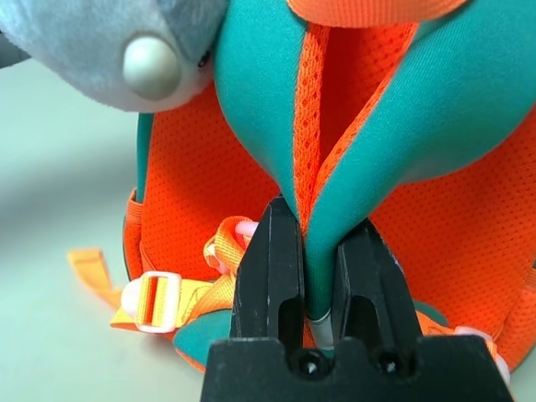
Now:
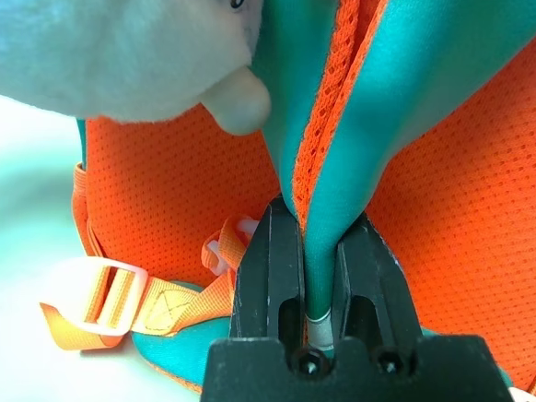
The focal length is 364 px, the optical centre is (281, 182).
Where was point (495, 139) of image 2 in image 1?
hidden
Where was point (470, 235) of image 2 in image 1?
hidden
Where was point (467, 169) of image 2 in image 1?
hidden
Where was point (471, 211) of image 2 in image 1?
hidden
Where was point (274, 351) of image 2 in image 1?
on the gripper
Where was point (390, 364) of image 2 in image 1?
on the gripper
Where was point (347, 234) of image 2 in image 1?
on the gripper
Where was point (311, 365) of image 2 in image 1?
on the gripper
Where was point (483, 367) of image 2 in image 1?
on the gripper
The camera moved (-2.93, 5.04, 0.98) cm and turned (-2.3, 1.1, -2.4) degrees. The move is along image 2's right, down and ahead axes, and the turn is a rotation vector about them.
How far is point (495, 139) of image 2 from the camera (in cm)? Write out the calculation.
Match in image 1: hidden, so can't triangulate
Depth by eye ≈ 11.2 cm
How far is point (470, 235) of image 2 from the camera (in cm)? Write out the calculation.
Match in image 1: hidden, so can't triangulate
Depth by eye ≈ 12.4 cm
